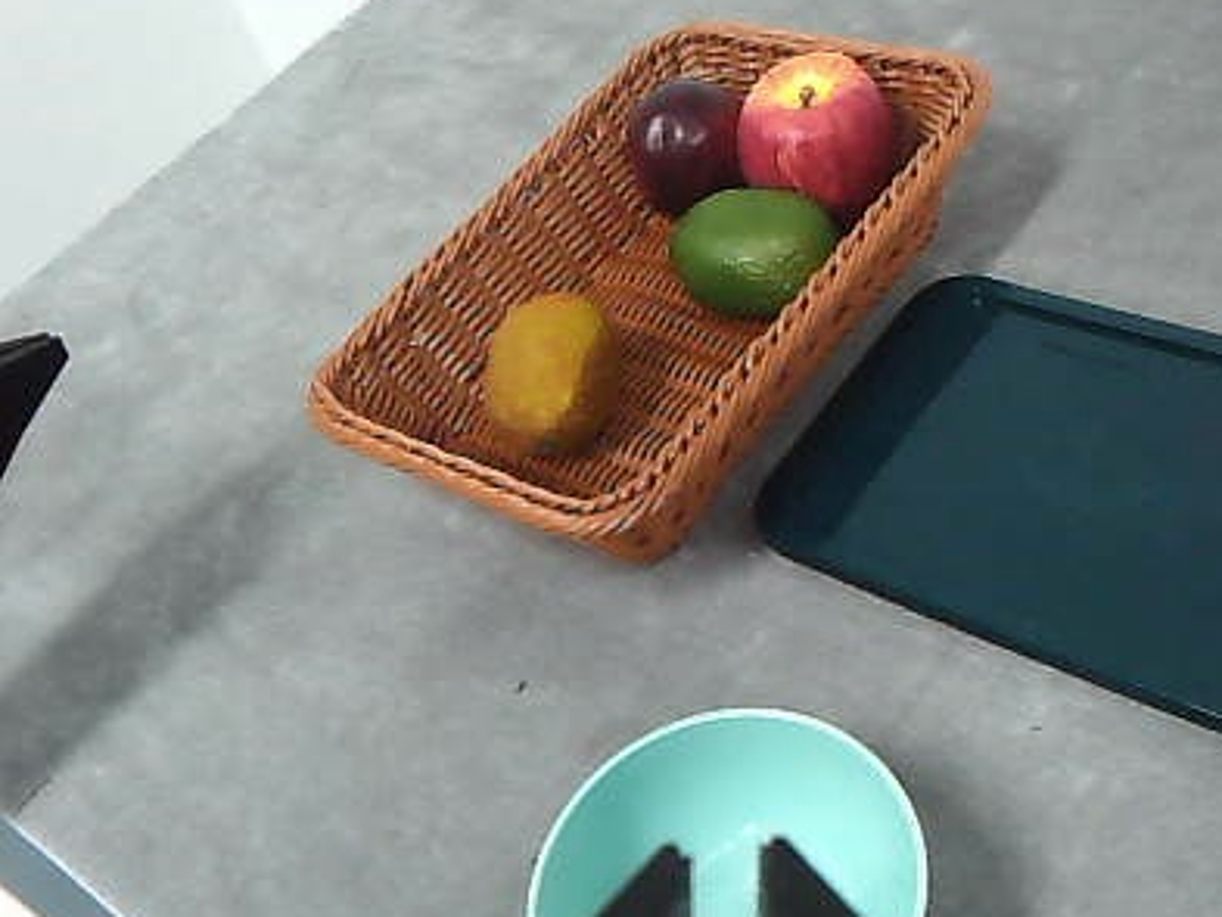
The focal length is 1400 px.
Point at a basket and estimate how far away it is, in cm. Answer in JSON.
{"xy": [573, 228], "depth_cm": 66.5}
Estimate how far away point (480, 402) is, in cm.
64.2
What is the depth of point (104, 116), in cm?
149.6
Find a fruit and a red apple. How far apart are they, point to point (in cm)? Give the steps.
Fruit: pixel (750, 247), depth ~ 58.5 cm
Red apple: pixel (813, 135), depth ~ 59.6 cm
Gap across the image ~ 5.7 cm
Depth gap = 59.6 - 58.5 = 1.1 cm
Straight-line distance = sqrt(gap across the image**2 + depth gap**2) = sqrt(5.7**2 + 1.1**2) = 5.8 cm
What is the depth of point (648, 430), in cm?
59.9
